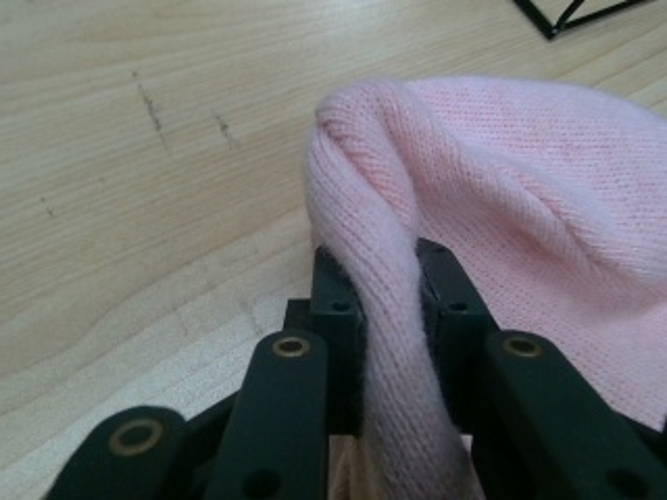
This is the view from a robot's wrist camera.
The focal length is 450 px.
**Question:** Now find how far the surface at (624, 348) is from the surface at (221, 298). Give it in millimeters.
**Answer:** 115

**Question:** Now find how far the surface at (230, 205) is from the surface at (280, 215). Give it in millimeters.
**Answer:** 17

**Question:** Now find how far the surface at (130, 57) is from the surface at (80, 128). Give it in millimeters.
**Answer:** 35

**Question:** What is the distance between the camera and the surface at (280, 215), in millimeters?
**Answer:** 149

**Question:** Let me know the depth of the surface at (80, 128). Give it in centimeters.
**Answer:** 15.6

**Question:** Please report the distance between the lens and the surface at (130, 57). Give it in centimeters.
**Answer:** 17.0

